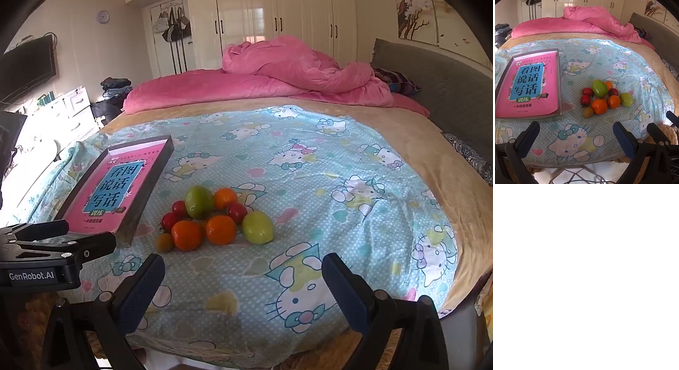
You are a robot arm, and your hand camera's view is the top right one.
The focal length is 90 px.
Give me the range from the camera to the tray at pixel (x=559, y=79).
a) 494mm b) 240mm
b) 240mm
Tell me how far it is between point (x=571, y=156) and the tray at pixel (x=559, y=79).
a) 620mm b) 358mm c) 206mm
c) 206mm
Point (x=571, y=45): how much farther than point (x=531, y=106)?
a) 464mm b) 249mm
b) 249mm
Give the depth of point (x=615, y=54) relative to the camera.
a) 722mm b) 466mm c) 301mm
b) 466mm
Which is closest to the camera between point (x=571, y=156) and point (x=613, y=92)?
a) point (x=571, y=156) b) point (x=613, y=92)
a) point (x=571, y=156)
